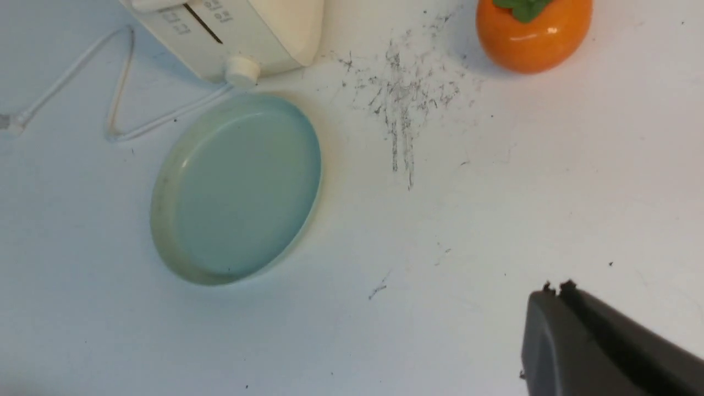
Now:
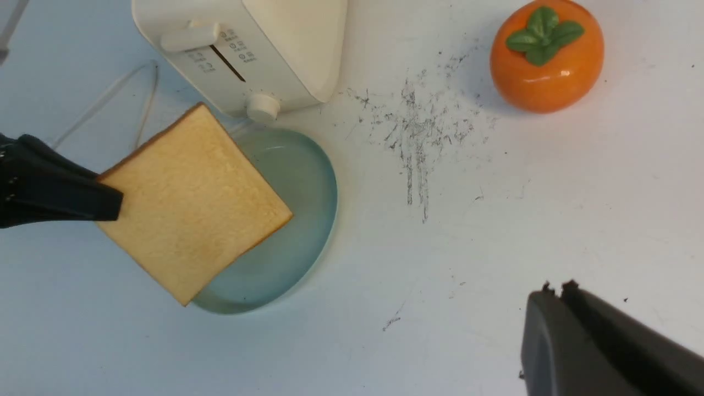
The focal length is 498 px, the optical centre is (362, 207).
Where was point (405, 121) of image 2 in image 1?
[389, 84]
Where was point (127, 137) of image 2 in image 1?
[104, 106]
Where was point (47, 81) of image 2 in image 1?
[20, 49]
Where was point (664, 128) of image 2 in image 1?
[654, 88]
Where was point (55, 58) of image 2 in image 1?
[27, 24]
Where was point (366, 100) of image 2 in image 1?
[349, 63]
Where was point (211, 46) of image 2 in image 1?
[185, 5]
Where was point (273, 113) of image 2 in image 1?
[252, 77]
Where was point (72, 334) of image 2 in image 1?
[56, 308]
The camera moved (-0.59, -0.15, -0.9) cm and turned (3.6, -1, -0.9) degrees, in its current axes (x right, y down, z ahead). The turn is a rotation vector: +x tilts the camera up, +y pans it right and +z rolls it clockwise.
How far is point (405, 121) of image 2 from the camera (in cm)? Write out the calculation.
Match in image 1: (389, 84)
Lens distortion: small
With the camera's turn undone = (389, 84) rotated by (-3.6, 1, 0.9) degrees = (399, 117)
Shift in x = 399 − 405 = -6 px, too small to triangulate
Depth ≈ 46.5 cm
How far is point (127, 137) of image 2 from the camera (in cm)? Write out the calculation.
Match in image 1: (104, 106)
Lens distortion: small
With the camera's turn undone = (104, 106) rotated by (-3.6, 1, 0.9) degrees = (119, 135)
Shift in x = 119 − 127 = -8 px, too small to triangulate
Depth ≈ 64.3 cm
